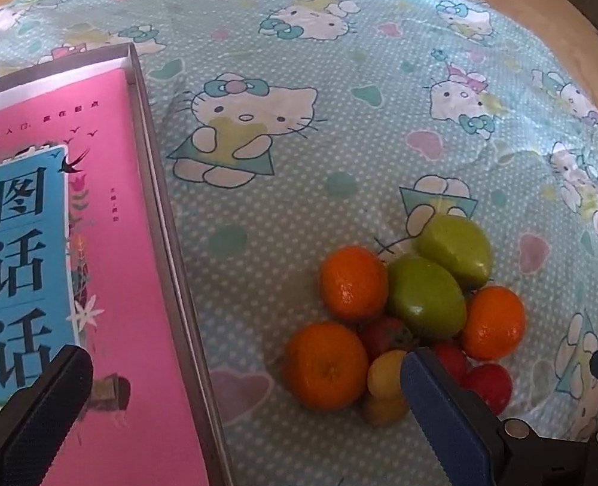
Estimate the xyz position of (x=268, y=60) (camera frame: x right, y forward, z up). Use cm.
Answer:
(-2.2, 28.7, 15.5)

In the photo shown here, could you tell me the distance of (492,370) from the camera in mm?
173

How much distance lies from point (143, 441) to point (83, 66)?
0.25 metres

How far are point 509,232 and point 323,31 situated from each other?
251mm

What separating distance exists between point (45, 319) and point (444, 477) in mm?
226

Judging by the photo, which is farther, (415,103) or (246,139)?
(415,103)

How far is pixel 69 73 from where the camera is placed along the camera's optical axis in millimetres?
211

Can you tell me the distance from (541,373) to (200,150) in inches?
10.47

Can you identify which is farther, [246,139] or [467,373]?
[246,139]

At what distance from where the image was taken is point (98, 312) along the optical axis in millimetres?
161

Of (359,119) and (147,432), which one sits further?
(359,119)

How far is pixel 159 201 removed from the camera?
0.17 meters

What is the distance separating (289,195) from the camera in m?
0.22

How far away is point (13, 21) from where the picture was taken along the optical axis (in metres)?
0.27

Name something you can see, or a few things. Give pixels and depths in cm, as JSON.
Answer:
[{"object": "blue title panel", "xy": [29, 252], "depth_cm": 16.5}, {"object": "shallow dark-rimmed cardboard box", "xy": [191, 342], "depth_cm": 14.2}, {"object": "boxed book", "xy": [29, 287], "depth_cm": 15.6}]

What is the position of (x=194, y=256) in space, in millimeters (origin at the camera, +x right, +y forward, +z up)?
(-56, 192, -7)

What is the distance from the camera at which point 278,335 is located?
0.18 metres

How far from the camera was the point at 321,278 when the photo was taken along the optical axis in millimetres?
188
